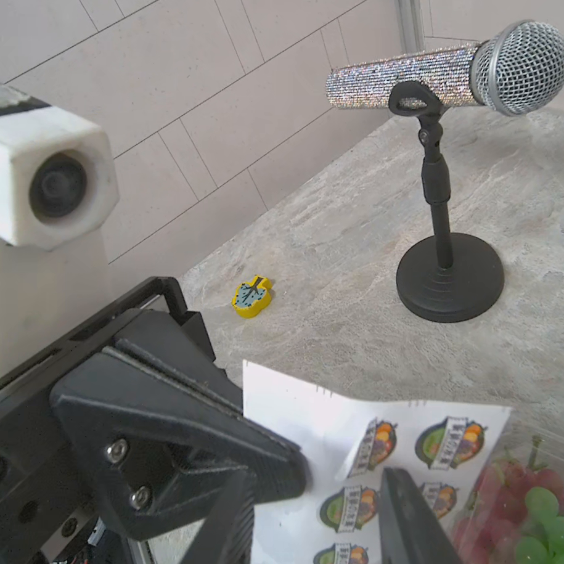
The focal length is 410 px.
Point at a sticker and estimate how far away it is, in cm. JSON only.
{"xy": [347, 510], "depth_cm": 12.8}
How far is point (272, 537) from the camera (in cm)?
14.4
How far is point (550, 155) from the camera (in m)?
0.55
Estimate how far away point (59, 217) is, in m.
0.13
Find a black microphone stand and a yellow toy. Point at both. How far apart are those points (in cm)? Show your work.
Black microphone stand: at (450, 278), depth ≈ 44.7 cm
Yellow toy: at (253, 296), depth ≈ 53.8 cm
Offset in the image plane ≈ 22.8 cm
Depth offset = 53.8 - 44.7 = 9.1 cm
Distance = √(offset in the image plane² + depth offset²) = √(22.8² + 9.1²) = 24.5 cm
